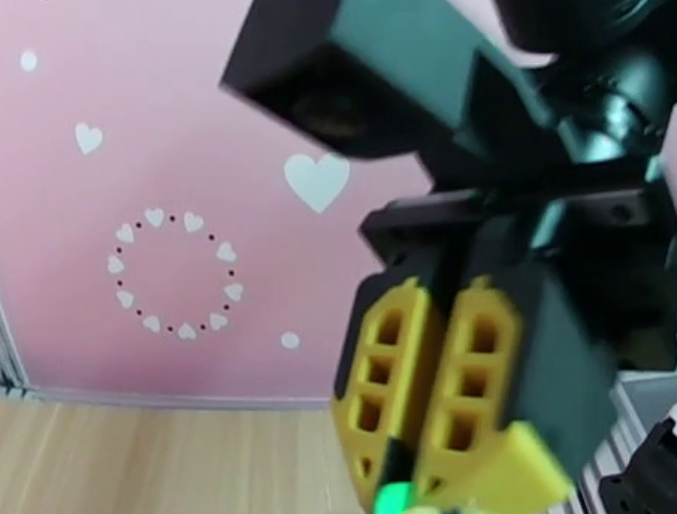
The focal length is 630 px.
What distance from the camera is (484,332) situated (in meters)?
0.149

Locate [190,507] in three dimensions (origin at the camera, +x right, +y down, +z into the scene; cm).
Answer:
(-15.6, 24.8, 57.5)

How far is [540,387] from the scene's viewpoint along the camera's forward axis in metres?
0.132

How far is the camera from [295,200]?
680 millimetres

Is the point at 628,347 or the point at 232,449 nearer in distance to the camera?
the point at 628,347

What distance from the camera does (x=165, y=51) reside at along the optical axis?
610 mm

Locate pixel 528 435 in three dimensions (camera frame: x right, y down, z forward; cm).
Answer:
(4.0, 3.9, 12.7)

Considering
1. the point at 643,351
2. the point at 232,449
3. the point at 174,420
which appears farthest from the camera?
the point at 174,420

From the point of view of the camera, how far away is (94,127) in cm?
65.0

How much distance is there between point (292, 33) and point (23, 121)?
0.653 meters

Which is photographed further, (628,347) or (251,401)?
(251,401)

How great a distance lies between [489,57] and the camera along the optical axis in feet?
0.454

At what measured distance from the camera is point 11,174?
26.72 inches

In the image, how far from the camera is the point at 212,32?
599 millimetres

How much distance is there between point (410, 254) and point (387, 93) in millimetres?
73

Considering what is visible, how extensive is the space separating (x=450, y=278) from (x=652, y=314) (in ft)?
0.187

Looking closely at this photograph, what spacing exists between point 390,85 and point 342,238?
0.578m

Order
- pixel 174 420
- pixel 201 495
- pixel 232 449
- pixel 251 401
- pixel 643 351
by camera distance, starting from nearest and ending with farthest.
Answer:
pixel 643 351
pixel 201 495
pixel 232 449
pixel 174 420
pixel 251 401

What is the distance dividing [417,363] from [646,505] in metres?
0.382

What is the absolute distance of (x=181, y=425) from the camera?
0.684m

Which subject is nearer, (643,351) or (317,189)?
(643,351)

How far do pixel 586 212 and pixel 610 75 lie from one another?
2.48 inches

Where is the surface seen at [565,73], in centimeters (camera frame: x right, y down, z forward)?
(7.3, -6.0, 19.0)
